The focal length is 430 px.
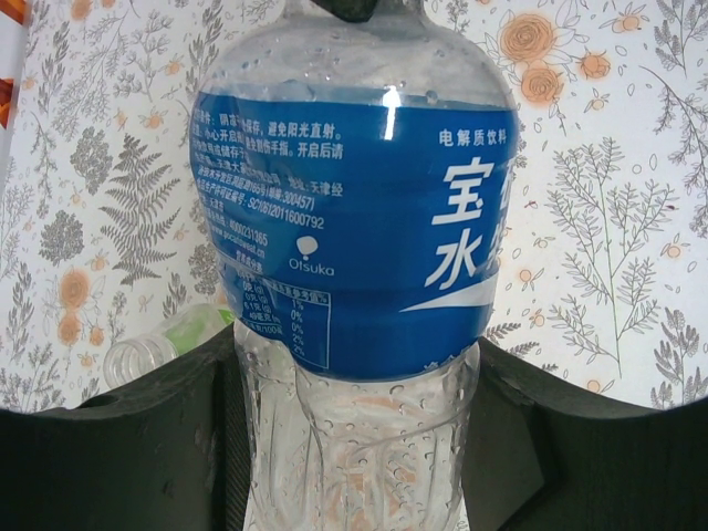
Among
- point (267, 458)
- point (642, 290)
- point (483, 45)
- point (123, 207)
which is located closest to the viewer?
point (267, 458)

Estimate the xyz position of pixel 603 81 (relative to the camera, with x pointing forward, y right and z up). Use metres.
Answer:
(0.317, 0.187, 0.137)

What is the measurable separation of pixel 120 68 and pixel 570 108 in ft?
1.459

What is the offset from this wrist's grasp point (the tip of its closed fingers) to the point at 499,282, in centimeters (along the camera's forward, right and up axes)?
(17.6, 11.1, 0.7)

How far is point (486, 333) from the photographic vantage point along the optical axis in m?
0.325

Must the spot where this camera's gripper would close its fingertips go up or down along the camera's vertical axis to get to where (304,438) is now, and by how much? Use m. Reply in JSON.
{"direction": "down", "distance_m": 0.018}

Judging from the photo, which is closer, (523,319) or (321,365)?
(321,365)

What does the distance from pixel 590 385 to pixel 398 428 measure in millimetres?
273

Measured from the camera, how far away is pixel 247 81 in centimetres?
6.7

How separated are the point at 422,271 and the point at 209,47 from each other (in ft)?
1.467

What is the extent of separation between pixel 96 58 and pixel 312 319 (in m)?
0.538

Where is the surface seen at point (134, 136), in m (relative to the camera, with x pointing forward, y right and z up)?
(0.445, -0.223, 0.134)

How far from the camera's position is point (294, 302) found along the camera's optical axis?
7.4 centimetres

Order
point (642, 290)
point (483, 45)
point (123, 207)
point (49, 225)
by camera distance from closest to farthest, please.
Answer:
point (642, 290) → point (483, 45) → point (123, 207) → point (49, 225)

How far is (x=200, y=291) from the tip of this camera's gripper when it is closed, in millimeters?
289

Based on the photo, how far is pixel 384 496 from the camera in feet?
0.302

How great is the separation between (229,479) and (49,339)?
0.452 metres

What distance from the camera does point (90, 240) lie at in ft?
1.472

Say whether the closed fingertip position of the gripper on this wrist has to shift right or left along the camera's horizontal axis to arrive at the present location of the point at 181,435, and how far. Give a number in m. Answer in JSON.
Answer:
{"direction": "left", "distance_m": 0.031}

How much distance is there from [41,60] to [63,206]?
7.21 inches

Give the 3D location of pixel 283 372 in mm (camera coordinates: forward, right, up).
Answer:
(86, -13, -21)

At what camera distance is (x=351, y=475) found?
0.091 metres

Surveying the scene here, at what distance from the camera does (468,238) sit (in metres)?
0.070

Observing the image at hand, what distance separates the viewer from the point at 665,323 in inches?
11.46

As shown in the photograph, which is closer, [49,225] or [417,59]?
[417,59]

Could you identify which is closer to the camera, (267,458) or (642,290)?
(267,458)

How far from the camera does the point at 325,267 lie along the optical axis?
6.8 centimetres
